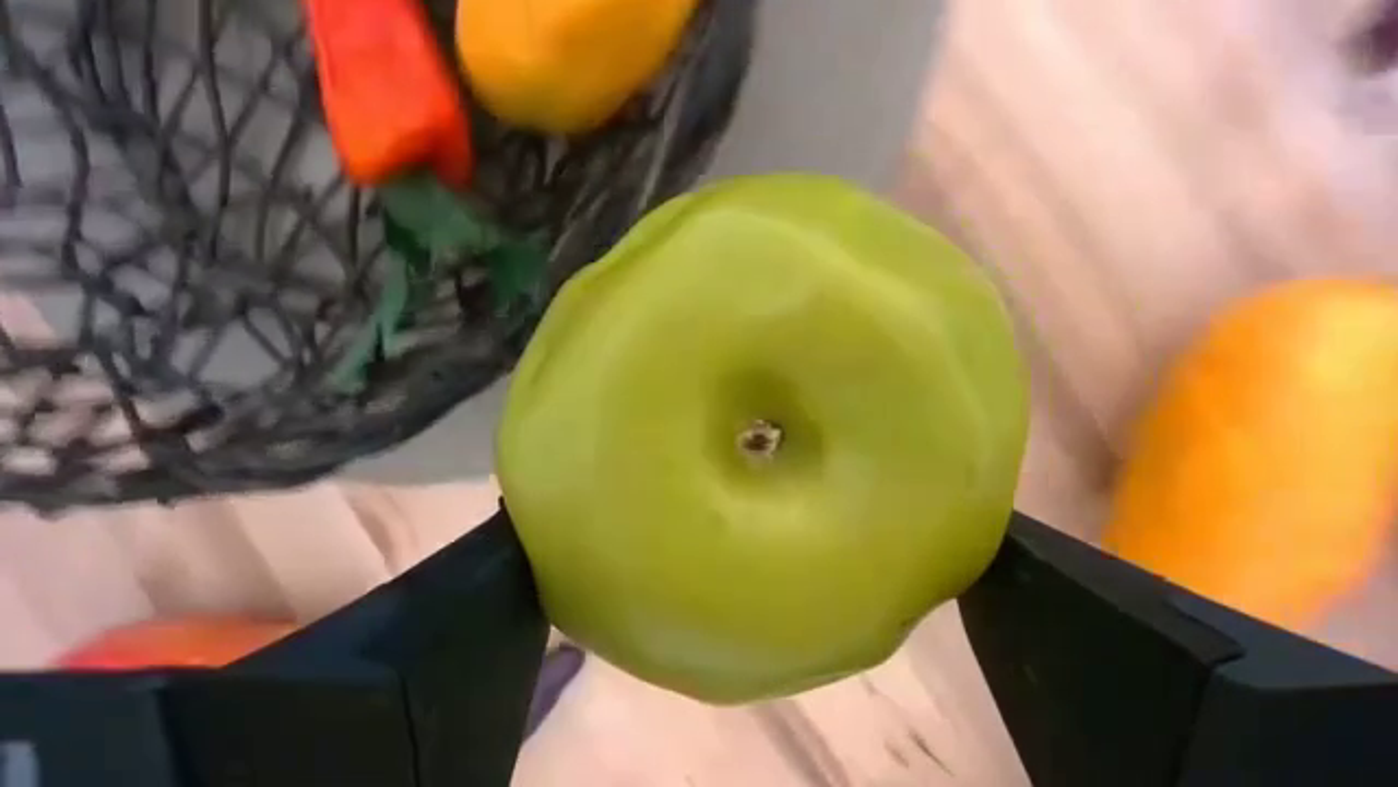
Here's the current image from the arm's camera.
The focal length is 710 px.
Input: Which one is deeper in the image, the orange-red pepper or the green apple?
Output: The orange-red pepper is the more distant one.
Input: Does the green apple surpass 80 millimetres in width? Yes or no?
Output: No.
